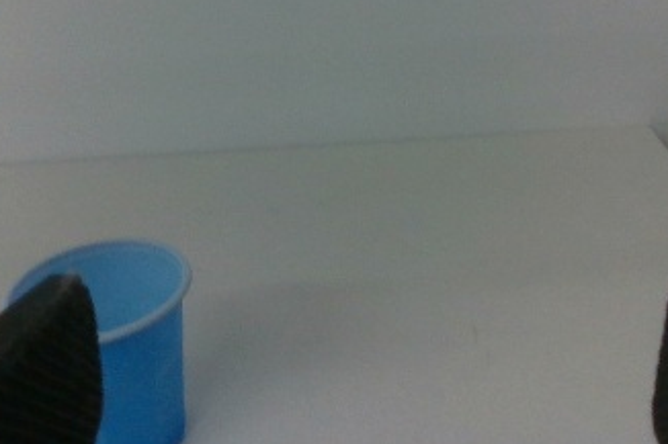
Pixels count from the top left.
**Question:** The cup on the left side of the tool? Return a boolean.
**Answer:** True

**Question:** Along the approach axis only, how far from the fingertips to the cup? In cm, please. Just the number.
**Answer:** 23.6

